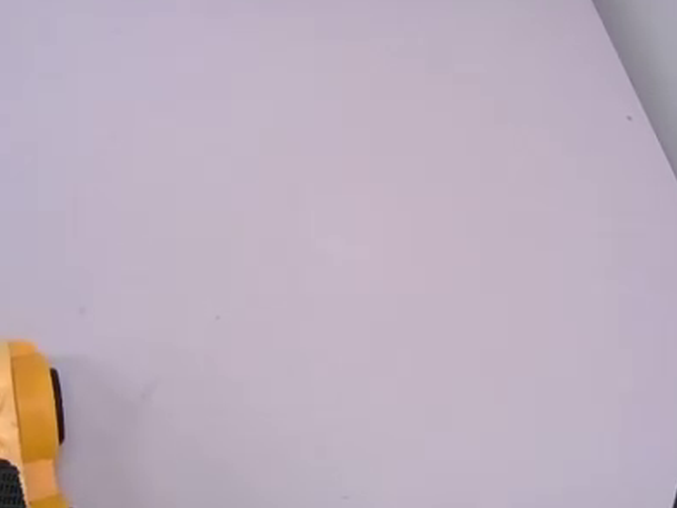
Q: How far off is the spot at (18, 261) from whoever took this picture? Answer in meters. Leave out the unit.
A: 0.264
Q: how far away is the spot at (660, 215) from the camera in this shot
Answer in meters. Leave out the unit.
A: 0.447
Q: At what distance from the camera does the spot at (503, 294) appear? Answer in meters. Leave out the unit.
A: 0.359
Q: how far away is the spot at (163, 61) from the camera in this shot
Answer in meters. Leave out the unit.
A: 0.331
Q: camera to the spot at (318, 403) distance pls
Answer in meters. Leave out the unit.
A: 0.291
Q: What is the distance between the camera and the spot at (349, 292)? Answer in meters. Leave out the unit.
A: 0.320
Q: What distance is the spot at (600, 469) from the camera at? Answer in meters. Leave out the unit.
A: 0.339
